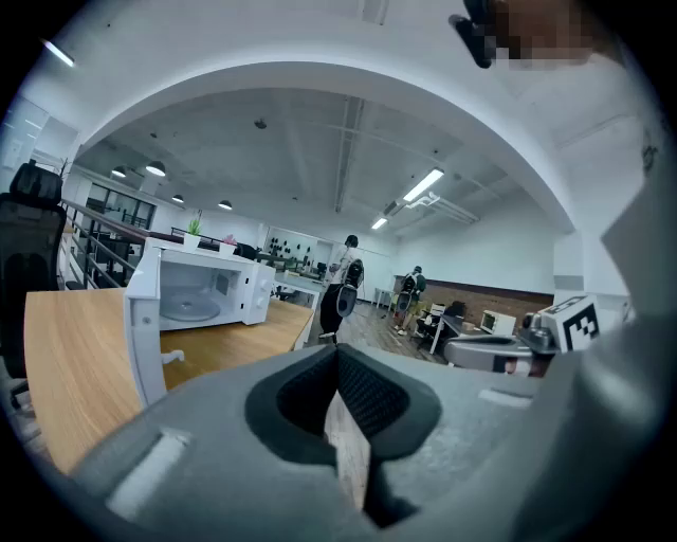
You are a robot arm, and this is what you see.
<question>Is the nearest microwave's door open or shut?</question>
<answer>The microwave's door is open.</answer>
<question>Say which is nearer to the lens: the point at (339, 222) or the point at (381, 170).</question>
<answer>point at (381, 170)</answer>
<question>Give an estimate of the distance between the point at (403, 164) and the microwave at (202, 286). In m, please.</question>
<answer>3.6</answer>
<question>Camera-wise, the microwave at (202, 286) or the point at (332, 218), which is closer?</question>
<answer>microwave at (202, 286)</answer>
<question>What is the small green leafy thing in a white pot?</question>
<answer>A potted plant</answer>
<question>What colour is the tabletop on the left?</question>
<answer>Light wood brown</answer>
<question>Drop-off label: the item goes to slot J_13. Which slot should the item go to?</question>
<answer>The item should go to slot J_13.</answer>
